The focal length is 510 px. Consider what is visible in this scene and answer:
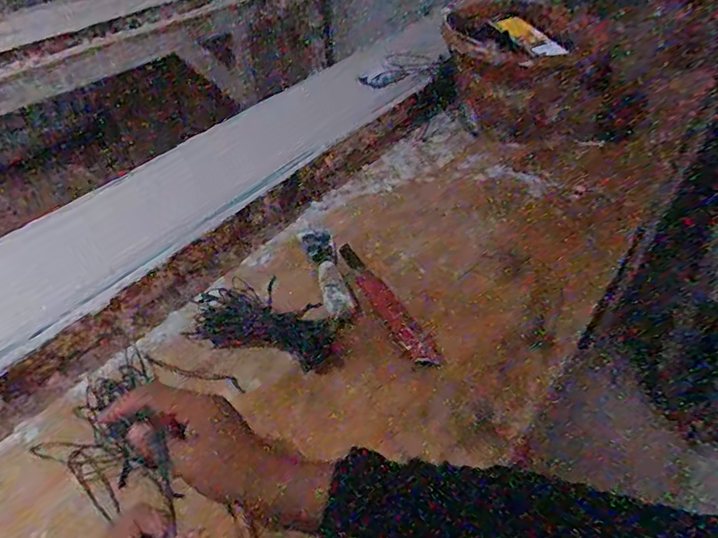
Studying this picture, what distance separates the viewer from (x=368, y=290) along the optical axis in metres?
0.579

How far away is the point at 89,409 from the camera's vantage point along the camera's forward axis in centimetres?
46.0

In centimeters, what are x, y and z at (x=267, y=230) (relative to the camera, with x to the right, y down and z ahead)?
(-12.5, -5.3, 68.7)

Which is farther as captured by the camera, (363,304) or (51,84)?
(51,84)

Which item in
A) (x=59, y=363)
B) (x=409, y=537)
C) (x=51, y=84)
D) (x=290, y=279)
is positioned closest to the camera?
(x=409, y=537)

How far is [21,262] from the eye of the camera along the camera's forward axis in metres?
0.638

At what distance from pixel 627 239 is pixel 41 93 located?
4.015 ft

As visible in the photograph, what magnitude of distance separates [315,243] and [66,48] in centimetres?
88.8

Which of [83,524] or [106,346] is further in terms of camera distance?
[106,346]

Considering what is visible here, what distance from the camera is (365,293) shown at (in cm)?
57.5

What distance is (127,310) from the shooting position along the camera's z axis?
21.28 inches

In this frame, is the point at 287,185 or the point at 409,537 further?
the point at 287,185

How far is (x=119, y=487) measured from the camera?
412 millimetres

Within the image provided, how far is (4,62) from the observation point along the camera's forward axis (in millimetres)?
1083

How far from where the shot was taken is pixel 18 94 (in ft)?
3.570

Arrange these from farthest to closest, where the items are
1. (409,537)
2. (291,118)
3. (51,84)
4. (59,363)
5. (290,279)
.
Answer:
(51,84) > (291,118) > (290,279) > (59,363) > (409,537)

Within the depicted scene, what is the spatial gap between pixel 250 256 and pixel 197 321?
5.38 inches

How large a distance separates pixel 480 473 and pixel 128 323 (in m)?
0.381

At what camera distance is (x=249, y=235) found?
0.670 meters

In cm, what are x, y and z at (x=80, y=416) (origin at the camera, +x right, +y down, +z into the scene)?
(-25.7, 13.7, 45.4)

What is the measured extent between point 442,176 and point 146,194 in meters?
0.424

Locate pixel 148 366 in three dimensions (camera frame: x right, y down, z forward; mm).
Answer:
(-214, 99, 506)

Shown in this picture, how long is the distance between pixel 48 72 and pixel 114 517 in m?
1.105
